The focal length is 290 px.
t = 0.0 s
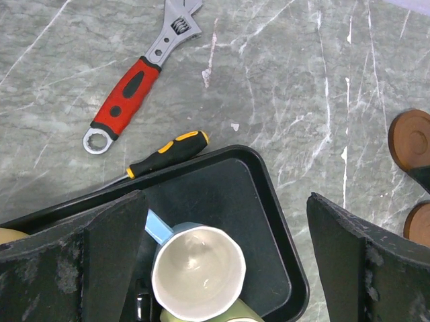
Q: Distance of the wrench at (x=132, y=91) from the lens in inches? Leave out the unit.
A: 14.2
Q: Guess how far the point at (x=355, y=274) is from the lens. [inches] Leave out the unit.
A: 3.3
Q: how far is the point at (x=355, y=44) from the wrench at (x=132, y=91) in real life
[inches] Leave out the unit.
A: 14.2
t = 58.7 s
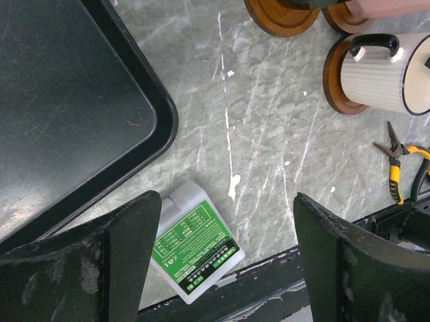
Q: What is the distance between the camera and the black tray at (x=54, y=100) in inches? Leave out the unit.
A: 10.2
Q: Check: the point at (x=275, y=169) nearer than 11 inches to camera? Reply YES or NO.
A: NO
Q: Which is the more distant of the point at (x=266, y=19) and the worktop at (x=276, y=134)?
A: worktop at (x=276, y=134)
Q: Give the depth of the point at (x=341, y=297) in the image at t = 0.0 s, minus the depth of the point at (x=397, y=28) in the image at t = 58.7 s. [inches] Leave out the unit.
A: -12.7
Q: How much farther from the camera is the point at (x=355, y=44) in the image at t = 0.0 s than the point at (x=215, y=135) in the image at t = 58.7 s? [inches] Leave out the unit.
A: 5.0
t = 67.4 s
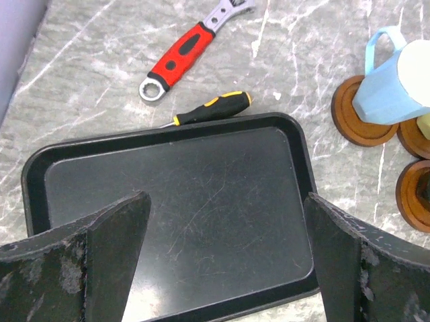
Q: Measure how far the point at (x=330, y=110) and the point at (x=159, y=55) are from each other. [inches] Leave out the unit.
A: 10.2
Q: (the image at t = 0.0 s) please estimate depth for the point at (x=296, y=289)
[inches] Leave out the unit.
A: 15.0
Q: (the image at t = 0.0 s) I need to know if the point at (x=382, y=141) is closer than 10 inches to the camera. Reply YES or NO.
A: NO
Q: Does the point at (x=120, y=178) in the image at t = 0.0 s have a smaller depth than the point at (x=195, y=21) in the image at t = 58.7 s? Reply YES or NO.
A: NO
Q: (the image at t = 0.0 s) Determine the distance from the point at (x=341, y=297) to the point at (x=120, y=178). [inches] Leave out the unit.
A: 11.8
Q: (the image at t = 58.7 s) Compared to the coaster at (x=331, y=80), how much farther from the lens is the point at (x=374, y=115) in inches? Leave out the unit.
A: 2.6
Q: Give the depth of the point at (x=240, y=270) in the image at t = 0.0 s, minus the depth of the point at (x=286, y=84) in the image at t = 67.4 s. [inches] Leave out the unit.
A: -6.0
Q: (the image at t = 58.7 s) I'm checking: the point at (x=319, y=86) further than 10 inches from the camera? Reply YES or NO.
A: YES
